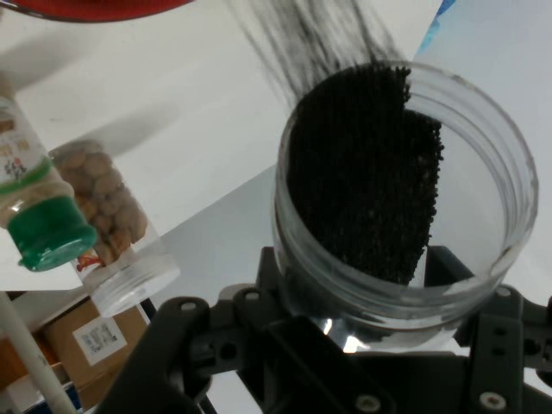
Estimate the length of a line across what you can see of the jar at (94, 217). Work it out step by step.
Physical span ≈ 12.7 cm
Endpoints: (53, 150), (144, 298)
Span in pixels = √((144 - 53)² + (298 - 150)²) = 174 px
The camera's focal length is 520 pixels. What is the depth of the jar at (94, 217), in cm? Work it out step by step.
Depth = focal length · physical span / span in pixels = 520 · 12.7 / 174 = 38.0 cm
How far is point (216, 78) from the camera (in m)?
0.43
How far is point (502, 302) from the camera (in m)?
0.14
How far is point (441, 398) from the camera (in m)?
0.10
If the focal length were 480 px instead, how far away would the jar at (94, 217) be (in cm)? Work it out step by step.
Depth = focal length · physical span / span in pixels = 480 · 12.7 / 174 = 35.0 cm
